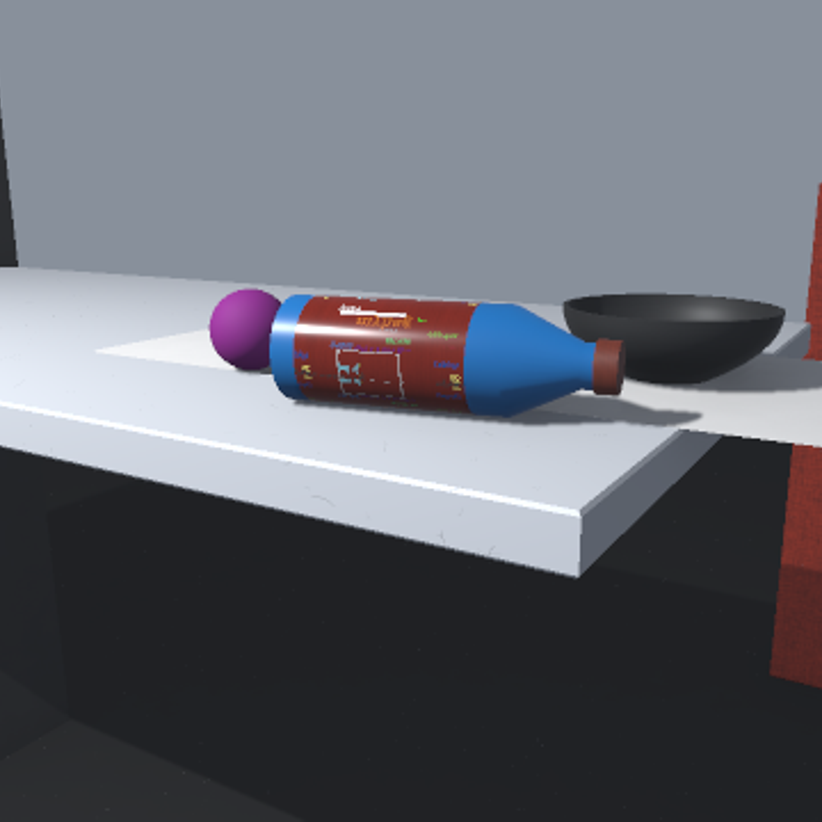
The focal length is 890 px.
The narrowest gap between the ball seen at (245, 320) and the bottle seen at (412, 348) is 5.2 cm.
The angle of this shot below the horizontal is 14 deg.
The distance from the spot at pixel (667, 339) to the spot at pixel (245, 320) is 27.6 cm.
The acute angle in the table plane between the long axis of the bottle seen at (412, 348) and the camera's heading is 69 deg.
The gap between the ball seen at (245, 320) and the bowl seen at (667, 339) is 18.9 cm.
